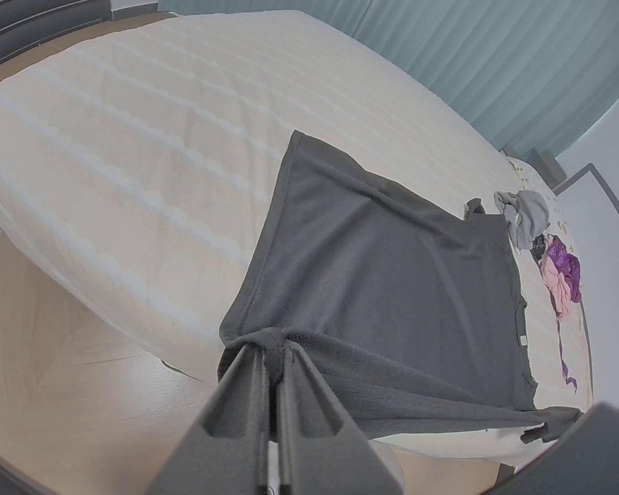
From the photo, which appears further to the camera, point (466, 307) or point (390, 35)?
point (390, 35)

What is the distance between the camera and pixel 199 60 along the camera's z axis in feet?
1.09

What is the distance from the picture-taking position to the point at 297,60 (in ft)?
1.61

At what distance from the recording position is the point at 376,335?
9.68 inches

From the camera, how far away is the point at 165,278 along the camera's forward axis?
0.596 ft

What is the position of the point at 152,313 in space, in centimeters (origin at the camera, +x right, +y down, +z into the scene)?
(-13.3, 6.0, 17.6)

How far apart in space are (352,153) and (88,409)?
0.76 m

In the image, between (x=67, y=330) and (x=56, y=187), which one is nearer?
(x=56, y=187)

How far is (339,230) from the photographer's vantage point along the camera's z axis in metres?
0.29

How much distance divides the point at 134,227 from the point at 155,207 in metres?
0.03

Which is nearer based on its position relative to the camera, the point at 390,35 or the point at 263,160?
the point at 263,160

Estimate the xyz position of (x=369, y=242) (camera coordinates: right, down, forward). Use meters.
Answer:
(0.076, -0.005, 0.303)

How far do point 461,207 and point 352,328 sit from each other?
16.89 inches

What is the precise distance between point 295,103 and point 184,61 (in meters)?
0.22

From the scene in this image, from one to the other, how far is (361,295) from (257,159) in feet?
0.67

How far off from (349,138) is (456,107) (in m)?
1.50

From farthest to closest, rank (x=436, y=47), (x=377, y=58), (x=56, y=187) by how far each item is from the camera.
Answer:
1. (x=436, y=47)
2. (x=377, y=58)
3. (x=56, y=187)

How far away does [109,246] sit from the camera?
167 millimetres

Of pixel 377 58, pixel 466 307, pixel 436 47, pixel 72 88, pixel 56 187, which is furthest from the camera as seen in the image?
pixel 436 47

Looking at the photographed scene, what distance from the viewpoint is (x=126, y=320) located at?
0.612 feet

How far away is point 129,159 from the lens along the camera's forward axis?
0.20 meters

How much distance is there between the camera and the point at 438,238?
0.38 metres

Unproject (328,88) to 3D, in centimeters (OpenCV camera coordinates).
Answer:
(5.2, -36.1, 47.6)
